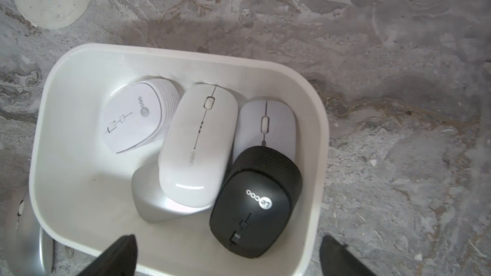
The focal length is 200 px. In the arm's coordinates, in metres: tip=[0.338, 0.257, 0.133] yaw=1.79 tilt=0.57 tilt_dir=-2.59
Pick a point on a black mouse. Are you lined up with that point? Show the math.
Black mouse: at (255, 203)
Going straight down, the gripper lands at: (245, 206)
Offset right in the picture ≈ 0.008 m
Offset up in the picture ≈ 0.003 m
Picture right, in the arm's axes = (cos(yaw), sin(yaw)) = (cos(1.79), sin(1.79)) = (-0.217, 0.976)
Picture up, in the arm's axes = (-sin(yaw), cos(yaw)) = (-0.976, -0.217)
Move = offset right · picture right + offset up · picture up = 0.008 · (-0.217, 0.976) + 0.003 · (-0.976, -0.217) = (-0.005, 0.007) m
Goal = tip + move = (0.338, 0.257) + (-0.005, 0.007) = (0.333, 0.264) m
Length of the move = √((-0.005)² + 0.007²) = 0.009 m
Lined up (within 0.02 m)? 0.009 < 0.02, so yes
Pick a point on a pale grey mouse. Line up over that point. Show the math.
Pale grey mouse: at (265, 121)
Going straight down, the gripper lands at: (245, 206)
Offset right in the picture ≈ 0.016 m
Offset up in the picture ≈ 0.065 m
Picture right, in the arm's axes = (cos(yaw), sin(yaw)) = (cos(1.79), sin(1.79)) = (-0.217, 0.976)
Picture up, in the arm's axes = (-sin(yaw), cos(yaw)) = (-0.976, -0.217)
Move = offset right · picture right + offset up · picture up = 0.016 · (-0.217, 0.976) + 0.065 · (-0.976, -0.217) = (-0.067, 0.002) m
Goal = tip + move = (0.338, 0.257) + (-0.067, 0.002) = (0.271, 0.259) m
Length of the move = √((-0.067)² + 0.002²) = 0.067 m
Lined up before moving (within 0.02 m)? 0.067 ≥ 0.02, so no
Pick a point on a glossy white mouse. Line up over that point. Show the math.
Glossy white mouse: at (197, 146)
Going straight down, the gripper lands at: (245, 206)
Offset right in the picture ≈ -0.041 m
Offset up in the picture ≈ 0.043 m
Picture right, in the arm's axes = (cos(yaw), sin(yaw)) = (cos(1.79), sin(1.79)) = (-0.217, 0.976)
Picture up, in the arm's axes = (-sin(yaw), cos(yaw)) = (-0.976, -0.217)
Move = offset right · picture right + offset up · picture up = -0.041 · (-0.217, 0.976) + 0.043 · (-0.976, -0.217) = (-0.033, -0.049) m
Goal = tip + move = (0.338, 0.257) + (-0.033, -0.049) = (0.305, 0.208) m
Length of the move = √((-0.033)² + (-0.049)²) = 0.059 m
Lined up before moving (within 0.02 m)? 0.059 ≥ 0.02, so no
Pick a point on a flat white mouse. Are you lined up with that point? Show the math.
Flat white mouse: at (135, 115)
Going straight down, the gripper lands at: (245, 206)
Offset right in the picture ≈ -0.116 m
Offset up in the picture ≈ 0.072 m
Picture right, in the arm's axes = (cos(yaw), sin(yaw)) = (cos(1.79), sin(1.79)) = (-0.217, 0.976)
Picture up, in the arm's axes = (-sin(yaw), cos(yaw)) = (-0.976, -0.217)
Move = offset right · picture right + offset up · picture up = -0.116 · (-0.217, 0.976) + 0.072 · (-0.976, -0.217) = (-0.045, -0.129) m
Goal = tip + move = (0.338, 0.257) + (-0.045, -0.129) = (0.293, 0.128) m
Length of the move = √((-0.045)² + (-0.129)²) = 0.137 m
Lined up (within 0.02 m)? 0.137 ≥ 0.02, so no
